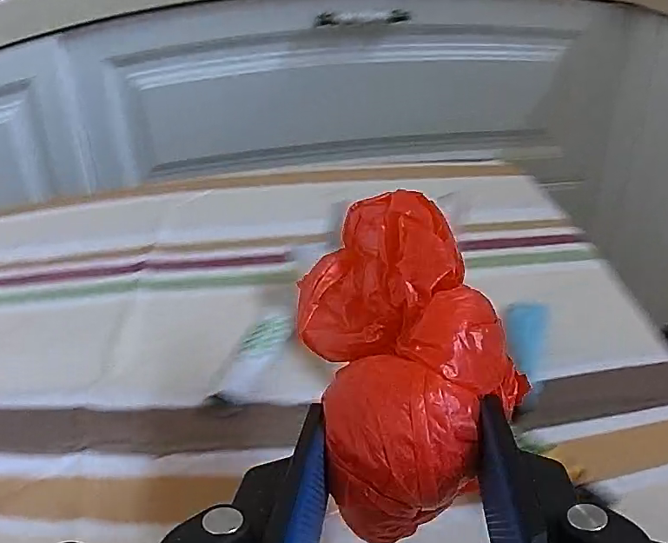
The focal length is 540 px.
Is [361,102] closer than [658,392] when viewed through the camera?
No

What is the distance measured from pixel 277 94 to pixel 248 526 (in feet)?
2.19

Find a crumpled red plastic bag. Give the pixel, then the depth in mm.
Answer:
(396, 364), 114 mm

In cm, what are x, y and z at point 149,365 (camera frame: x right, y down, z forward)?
(-9.7, 4.8, 26.5)

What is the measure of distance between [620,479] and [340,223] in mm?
242

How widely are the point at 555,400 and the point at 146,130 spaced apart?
638mm

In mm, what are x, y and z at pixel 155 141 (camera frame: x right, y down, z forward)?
(-250, -180, 698)

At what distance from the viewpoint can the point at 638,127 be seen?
700 millimetres

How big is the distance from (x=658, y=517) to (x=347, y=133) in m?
0.65

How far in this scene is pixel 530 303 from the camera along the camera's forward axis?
0.935 ft

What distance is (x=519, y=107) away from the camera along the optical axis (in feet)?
2.43

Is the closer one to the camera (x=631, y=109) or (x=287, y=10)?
(x=287, y=10)

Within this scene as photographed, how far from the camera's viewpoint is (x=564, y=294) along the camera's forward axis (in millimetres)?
290

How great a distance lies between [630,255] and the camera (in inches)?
30.60

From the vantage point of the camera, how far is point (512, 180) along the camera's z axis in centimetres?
41.2

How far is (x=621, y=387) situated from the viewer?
22.9 cm

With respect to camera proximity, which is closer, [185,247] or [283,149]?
[185,247]

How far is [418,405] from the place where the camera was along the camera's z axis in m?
0.11
